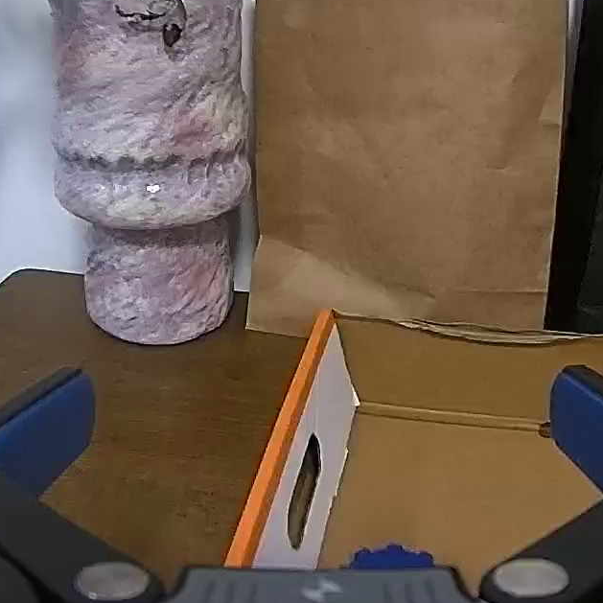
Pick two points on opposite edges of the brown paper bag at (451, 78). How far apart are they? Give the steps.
Physical size ≈ 20.3 cm
Endpoints: (254, 75), (563, 81)
Size in the image = sqrt((563 - 254)^2 + (81 - 75)^2) = 309 px
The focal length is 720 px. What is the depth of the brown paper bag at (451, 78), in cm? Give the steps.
Depth = focal length * physical size / size in the image = 720 * 20.3 / 309 = 47.3 cm
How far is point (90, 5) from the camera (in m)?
0.385
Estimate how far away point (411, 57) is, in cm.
44.1
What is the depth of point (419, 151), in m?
0.451
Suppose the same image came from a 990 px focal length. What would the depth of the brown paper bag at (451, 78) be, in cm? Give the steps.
Depth = focal length * physical size / size in the image = 990 * 20.3 / 309 = 65.0 cm
